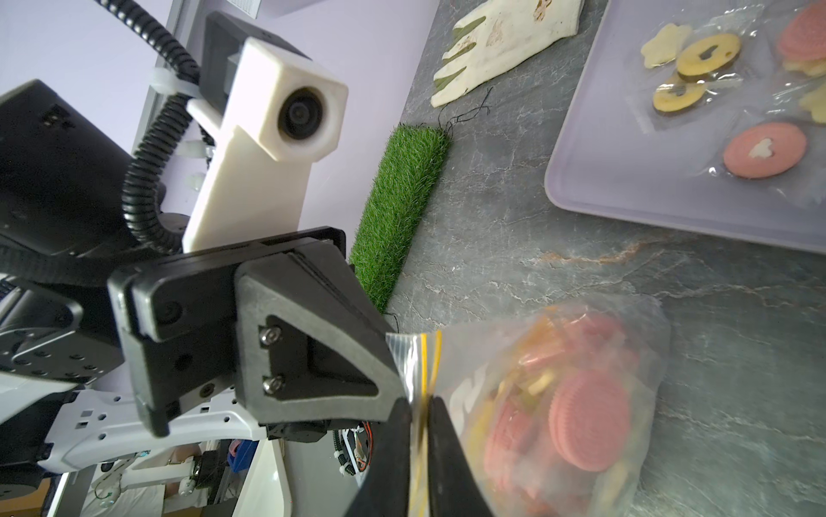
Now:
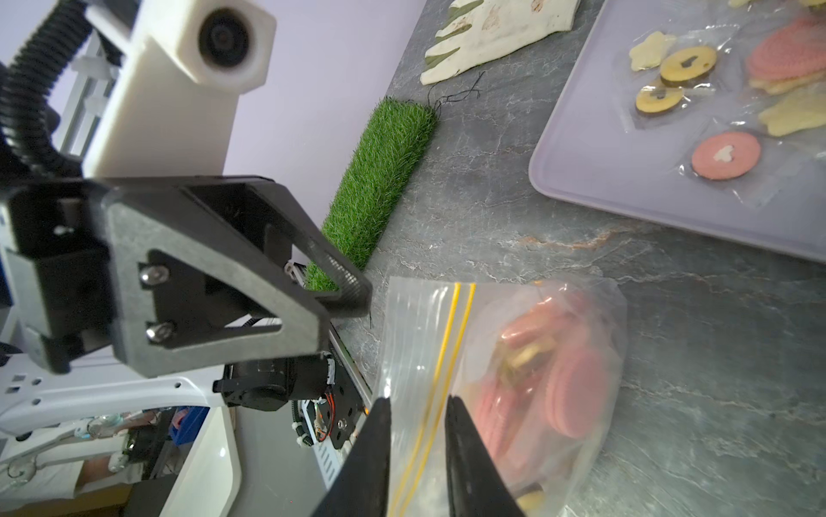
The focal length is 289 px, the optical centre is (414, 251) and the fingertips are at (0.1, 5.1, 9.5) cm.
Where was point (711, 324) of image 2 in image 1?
[769, 343]
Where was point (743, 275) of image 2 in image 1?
[803, 285]
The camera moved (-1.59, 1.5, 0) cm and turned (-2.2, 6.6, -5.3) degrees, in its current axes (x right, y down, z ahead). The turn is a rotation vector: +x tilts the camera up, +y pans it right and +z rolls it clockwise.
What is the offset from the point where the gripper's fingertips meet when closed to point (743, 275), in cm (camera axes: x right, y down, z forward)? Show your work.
In image 1: (803, 285)
Lens distortion: small
With the camera's turn undone = (803, 285) rotated by (2.2, -6.6, 5.3) degrees = (717, 300)
Parallax in x = 717 − 743 = -26 px
Pixels from centre = 717 − 414 = 303 px
Depth = (focal length × move right − pixels from centre × move ahead) / parallax = (289 × (-1.59) − 303 × 0) / (-26) = (-459.51 − 0) / (-26) = -459.51 / (-26) = 17.7 cm
Right of the camera = (x − centre x) × depth / focal length = (743 − 414) × 17.7 / 289 = 20.1 cm
Down from the camera = (y − centre y) × depth / focal length = (275 − 251) × 17.7 / 289 = 1.5 cm
Offset = (right, down, depth) − fingertips = (20.1, 1.5, 17.7) − (0.1, 5.1, 9.5) = (20.0, -3.6, 8.2) cm
If I closed now, would that point be between the fingertips? no
